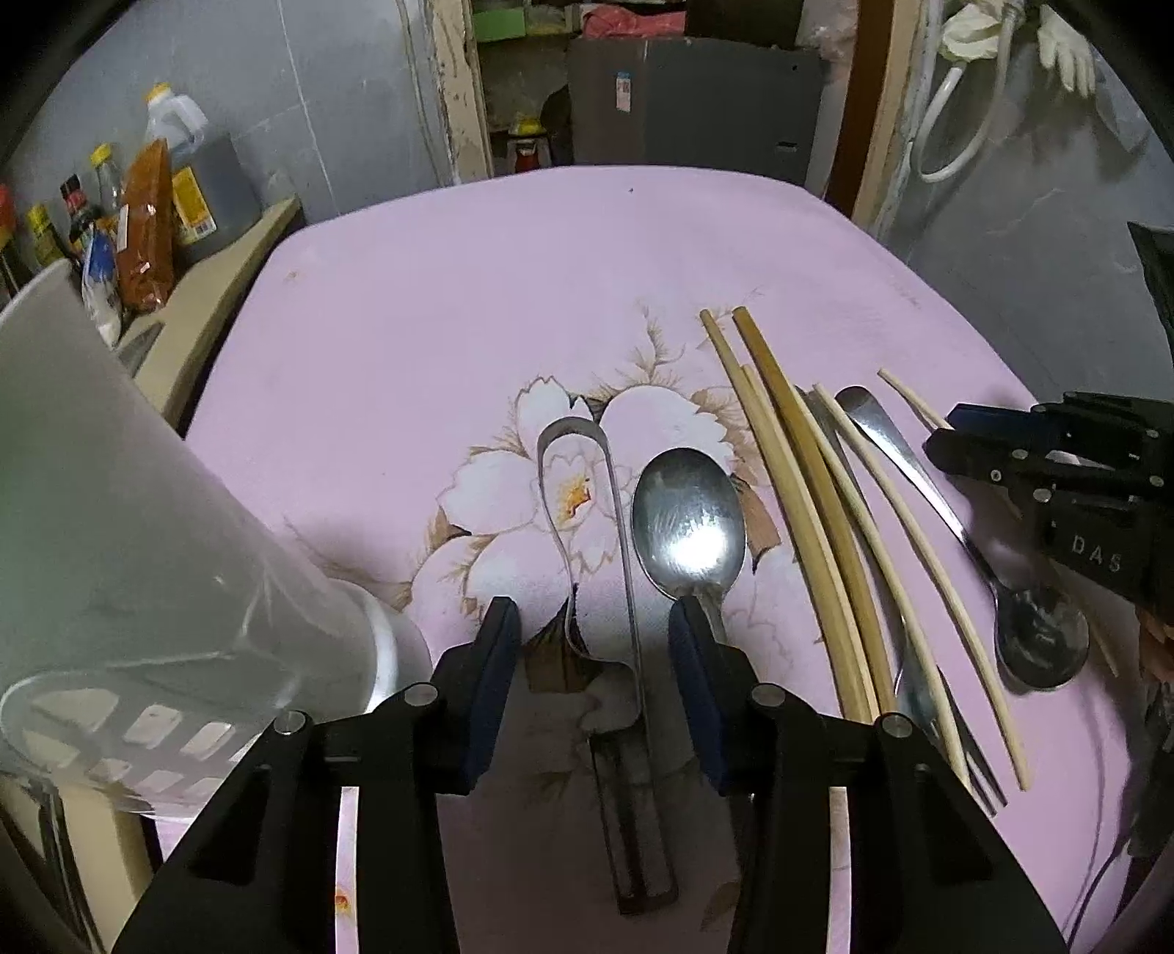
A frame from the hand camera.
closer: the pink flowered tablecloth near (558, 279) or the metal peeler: The metal peeler
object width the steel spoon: 35 mm
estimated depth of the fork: 107 mm
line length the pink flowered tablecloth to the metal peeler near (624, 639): 174 mm
